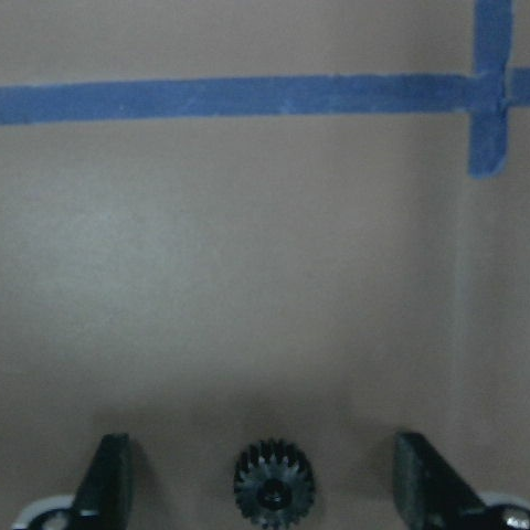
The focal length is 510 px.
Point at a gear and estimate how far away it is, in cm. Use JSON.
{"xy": [274, 483], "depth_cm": 14.0}
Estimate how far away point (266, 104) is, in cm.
13.6
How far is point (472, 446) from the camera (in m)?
0.144
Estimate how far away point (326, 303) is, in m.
0.141
